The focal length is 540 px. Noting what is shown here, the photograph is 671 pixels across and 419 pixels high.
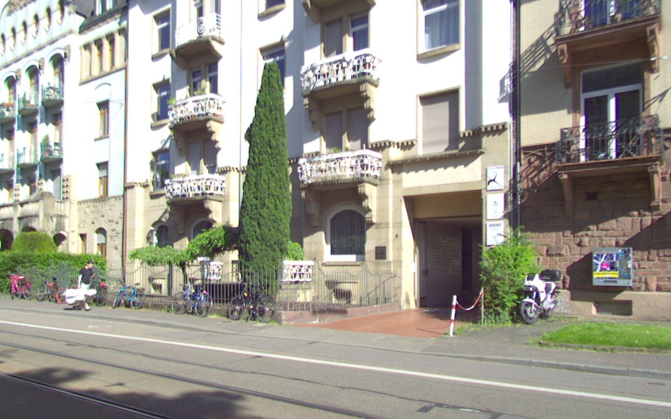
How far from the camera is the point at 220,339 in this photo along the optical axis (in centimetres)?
1138

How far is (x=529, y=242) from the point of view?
15.9 meters

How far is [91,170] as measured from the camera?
30.2 meters

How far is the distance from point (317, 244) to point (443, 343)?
10.0 meters

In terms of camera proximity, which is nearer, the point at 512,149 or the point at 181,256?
the point at 512,149

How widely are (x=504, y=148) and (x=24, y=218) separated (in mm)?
26714

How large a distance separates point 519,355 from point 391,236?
954cm

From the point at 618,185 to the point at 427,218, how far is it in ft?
19.2

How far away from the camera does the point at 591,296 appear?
15.9 metres

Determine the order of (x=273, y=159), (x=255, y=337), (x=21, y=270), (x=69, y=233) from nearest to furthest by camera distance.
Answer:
(x=255, y=337) < (x=273, y=159) < (x=21, y=270) < (x=69, y=233)

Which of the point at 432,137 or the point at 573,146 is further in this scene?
the point at 432,137

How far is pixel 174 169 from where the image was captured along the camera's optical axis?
26310 millimetres

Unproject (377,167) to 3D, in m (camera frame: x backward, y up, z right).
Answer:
(-19.62, 1.43, 1.44)

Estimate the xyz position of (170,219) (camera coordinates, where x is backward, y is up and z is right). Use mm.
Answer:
(-26210, -469, -8219)

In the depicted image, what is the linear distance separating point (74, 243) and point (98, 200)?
3.27 meters

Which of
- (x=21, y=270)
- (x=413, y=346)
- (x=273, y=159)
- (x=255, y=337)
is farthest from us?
(x=21, y=270)

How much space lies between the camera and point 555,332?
11.5 m

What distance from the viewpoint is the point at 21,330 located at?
40.7ft

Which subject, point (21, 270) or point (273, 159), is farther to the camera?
point (21, 270)

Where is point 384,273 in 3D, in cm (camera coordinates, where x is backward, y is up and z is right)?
(-1893, -217, 168)

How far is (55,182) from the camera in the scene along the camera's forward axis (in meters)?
32.1

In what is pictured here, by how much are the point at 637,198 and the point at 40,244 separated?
2444 centimetres

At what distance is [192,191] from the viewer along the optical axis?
2517 cm
